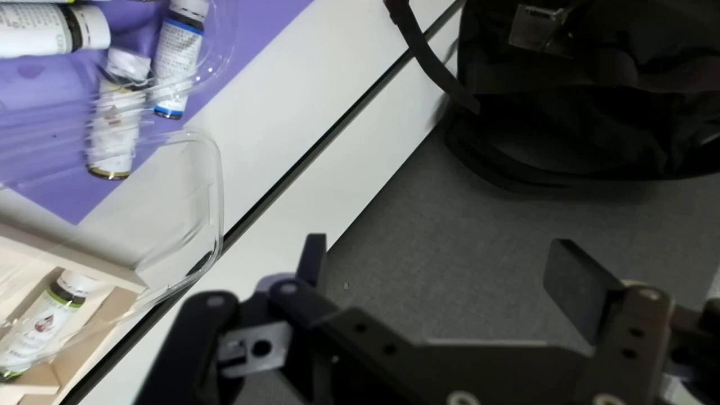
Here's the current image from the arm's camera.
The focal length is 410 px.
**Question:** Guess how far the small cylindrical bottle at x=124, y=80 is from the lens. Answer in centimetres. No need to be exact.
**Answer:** About 24 cm

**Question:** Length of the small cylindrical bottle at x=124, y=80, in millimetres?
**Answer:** About 79 mm

